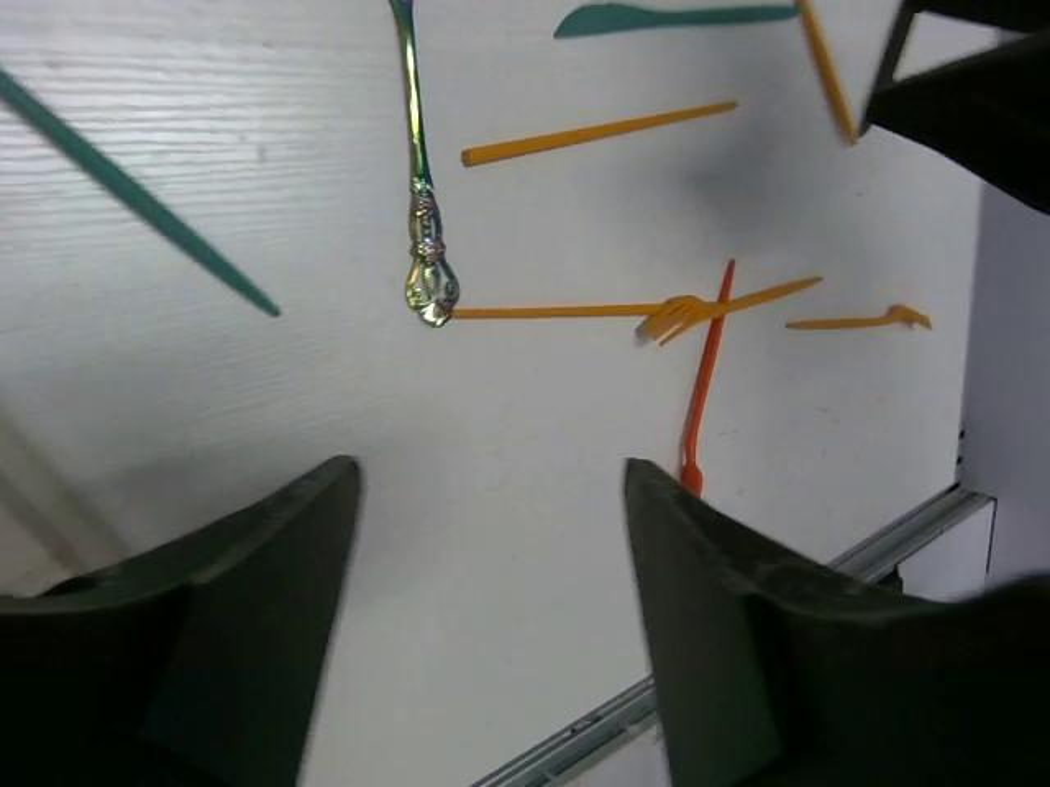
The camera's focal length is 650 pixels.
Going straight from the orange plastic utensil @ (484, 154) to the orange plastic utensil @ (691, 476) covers 240 mm.
